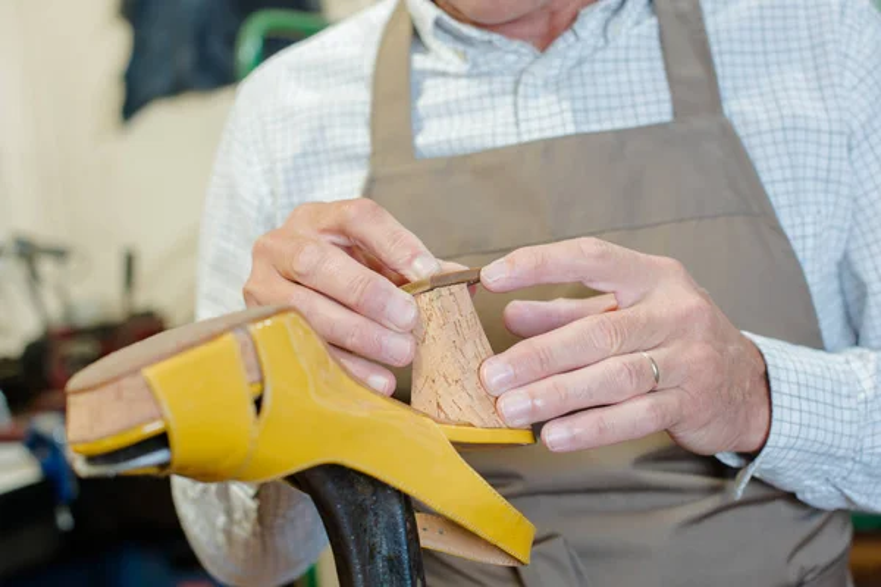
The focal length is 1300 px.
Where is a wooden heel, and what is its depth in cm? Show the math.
Position in the image: (451, 352)
Endpoints: (441, 275), (460, 423)
Size in pixels = sqrt((460 - 441)^2 + (423 - 275)^2) = 149 px
Actual size: about 7.9 cm
Distance = focal length * actual size / size in pixels = 1300 * 7.9 / 149 = 68.9 cm
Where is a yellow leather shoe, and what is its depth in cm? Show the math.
Position in the image: (284, 427)
Endpoints: (85, 370), (530, 524)
Size in pixels = sqrt((530 - 85)^2 + (524 - 370)^2) = 471 px
Actual size: about 20.7 cm
Distance = focal length * actual size / size in pixels = 1300 * 20.7 / 471 = 57.1 cm
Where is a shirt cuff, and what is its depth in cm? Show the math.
Position in the image: (802, 421)
Endpoints: (792, 492), (814, 349)
Size in pixels = sqrt((814 - 792)^2 + (492 - 349)^2) = 145 px
Actual size: about 8.8 cm
Distance = focal length * actual size / size in pixels = 1300 * 8.8 / 145 = 78.9 cm
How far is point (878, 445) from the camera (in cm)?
81.1
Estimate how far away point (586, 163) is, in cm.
88.0
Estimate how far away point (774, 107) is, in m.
0.895
